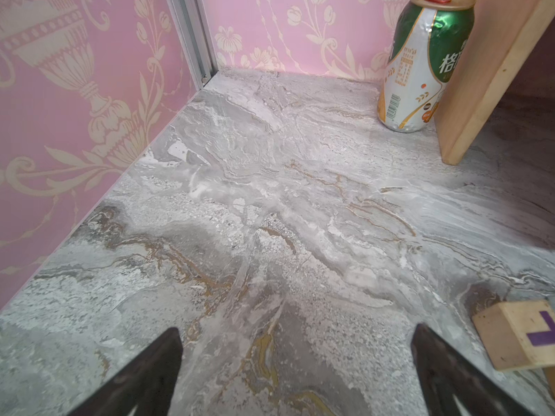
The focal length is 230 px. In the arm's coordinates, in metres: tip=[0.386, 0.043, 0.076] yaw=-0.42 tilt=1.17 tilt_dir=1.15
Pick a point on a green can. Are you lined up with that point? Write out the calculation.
Green can: pixel (426, 63)
Where the gripper would land if lowered straight down: (296, 363)
Error right in the picture ≈ 0.121 m
Error up in the picture ≈ 0.213 m
Picture right, in the arm's axes = (cos(yaw), sin(yaw)) = (cos(-0.42), sin(-0.42)) = (0.913, -0.408)
Picture up, in the arm's axes = (-sin(yaw), cos(yaw)) = (0.408, 0.913)
Move = error right * picture right + error up * picture up = 0.121 * (0.913, -0.408) + 0.213 * (0.408, 0.913) = (0.197, 0.145) m
Target = tip + move = (0.386, 0.043) + (0.197, 0.145) = (0.583, 0.188) m
Distance to move = sqrt(0.197^2 + 0.145^2) = 0.245 m
Lined up (within 0.02 m)? 0.245 >= 0.02, so no
